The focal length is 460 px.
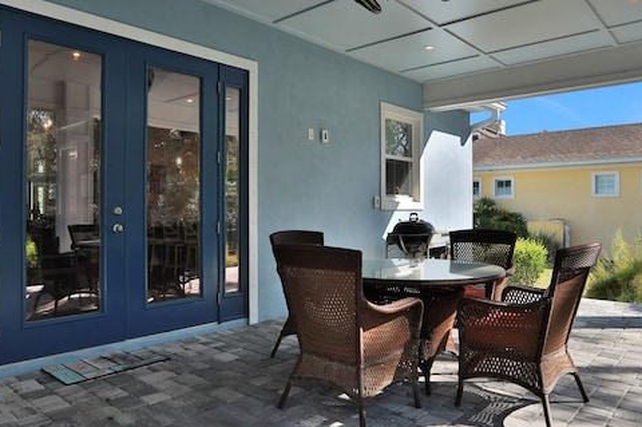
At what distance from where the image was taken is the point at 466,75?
6657mm

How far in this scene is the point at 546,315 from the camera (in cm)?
242

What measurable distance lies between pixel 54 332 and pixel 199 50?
105 inches

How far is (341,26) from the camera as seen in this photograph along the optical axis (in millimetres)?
4863

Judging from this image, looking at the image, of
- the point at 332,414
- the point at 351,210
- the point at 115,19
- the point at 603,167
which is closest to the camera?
the point at 332,414

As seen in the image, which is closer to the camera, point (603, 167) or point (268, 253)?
point (268, 253)

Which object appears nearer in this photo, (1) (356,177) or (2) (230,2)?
(2) (230,2)

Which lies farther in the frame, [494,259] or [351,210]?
[351,210]

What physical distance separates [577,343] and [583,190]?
1201 cm

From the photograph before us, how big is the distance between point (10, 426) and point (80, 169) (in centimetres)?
185

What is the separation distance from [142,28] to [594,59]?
5161mm

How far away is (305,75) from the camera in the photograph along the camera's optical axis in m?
5.29

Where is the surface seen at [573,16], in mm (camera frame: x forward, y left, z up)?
(4561, -2498, 1948)

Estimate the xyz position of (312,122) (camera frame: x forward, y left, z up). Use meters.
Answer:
(5.34, 0.10, 1.05)

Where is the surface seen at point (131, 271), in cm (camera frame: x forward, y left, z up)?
(385, 157, -48)

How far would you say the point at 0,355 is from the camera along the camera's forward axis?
3.17 metres

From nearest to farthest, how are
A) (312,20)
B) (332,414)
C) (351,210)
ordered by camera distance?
(332,414) < (312,20) < (351,210)

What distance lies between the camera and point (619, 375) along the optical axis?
10.8ft

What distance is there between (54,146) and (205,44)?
166cm

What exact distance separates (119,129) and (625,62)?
558 cm

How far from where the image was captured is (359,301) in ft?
7.77

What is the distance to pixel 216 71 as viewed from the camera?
4.44 metres

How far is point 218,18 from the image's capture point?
14.5 feet
